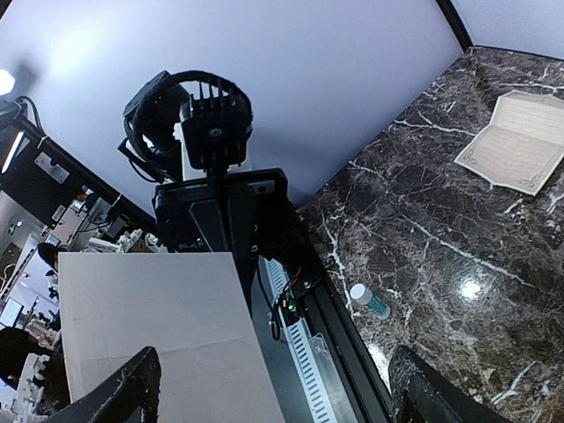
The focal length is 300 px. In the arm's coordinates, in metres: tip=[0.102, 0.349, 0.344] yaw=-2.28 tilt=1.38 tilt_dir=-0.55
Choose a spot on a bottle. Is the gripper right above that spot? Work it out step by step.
Bottle: pixel (361, 294)
Spot straight below the gripper: (457, 419)
Error right in the image ~ -0.061 m
Error up in the image ~ 0.186 m
Image right, in the arm's axes = (cos(yaw), sin(yaw)) = (cos(-2.28), sin(-2.28)) = (-0.651, -0.759)
Image up, in the arm's axes = (-sin(yaw), cos(yaw)) = (0.759, -0.651)
Move = error right * image right + error up * image up = -0.061 * (-0.651, -0.759) + 0.186 * (0.759, -0.651) = (0.181, -0.075) m
Target = tip + move = (0.102, 0.349) + (0.181, -0.075) = (0.283, 0.274) m
Distance to move = sqrt(0.181**2 + (-0.075)**2) = 0.196 m
Lined up (within 0.02 m)? 0.196 >= 0.02, so no
